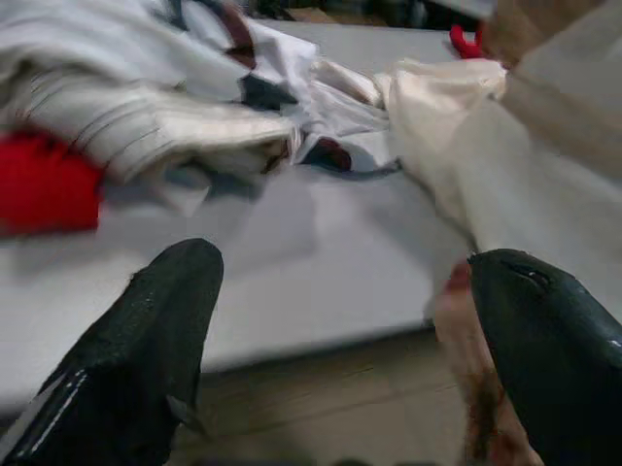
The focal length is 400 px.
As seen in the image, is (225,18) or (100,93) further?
(225,18)

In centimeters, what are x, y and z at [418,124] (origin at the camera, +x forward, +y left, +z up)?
(36.5, -9.8, 10.3)

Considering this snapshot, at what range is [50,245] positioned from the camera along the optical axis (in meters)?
0.215

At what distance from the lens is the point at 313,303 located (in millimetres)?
223

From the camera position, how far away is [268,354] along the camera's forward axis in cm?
19.8

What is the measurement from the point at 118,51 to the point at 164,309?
19.2cm

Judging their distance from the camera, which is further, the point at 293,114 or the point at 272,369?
the point at 293,114

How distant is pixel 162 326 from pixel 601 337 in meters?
0.071

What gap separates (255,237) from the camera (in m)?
0.250

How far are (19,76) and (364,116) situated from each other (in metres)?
0.296

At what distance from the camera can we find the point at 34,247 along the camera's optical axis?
0.212 metres

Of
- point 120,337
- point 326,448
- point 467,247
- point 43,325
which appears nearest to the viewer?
point 120,337

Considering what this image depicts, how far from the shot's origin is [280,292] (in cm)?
22.4

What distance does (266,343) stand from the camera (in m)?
0.201

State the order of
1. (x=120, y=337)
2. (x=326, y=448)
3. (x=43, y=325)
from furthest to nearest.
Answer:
(x=326, y=448) > (x=43, y=325) > (x=120, y=337)

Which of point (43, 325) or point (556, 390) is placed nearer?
point (556, 390)

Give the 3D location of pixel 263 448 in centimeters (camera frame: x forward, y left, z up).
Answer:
(82.3, 10.4, -44.8)

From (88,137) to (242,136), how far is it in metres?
0.080

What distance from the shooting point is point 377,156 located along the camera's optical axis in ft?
1.109

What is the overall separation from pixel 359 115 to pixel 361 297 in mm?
246

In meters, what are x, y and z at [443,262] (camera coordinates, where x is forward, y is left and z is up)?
(0.264, -0.088, -0.019)

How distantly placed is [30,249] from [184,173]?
3.61 inches

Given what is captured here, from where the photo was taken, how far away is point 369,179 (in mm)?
322
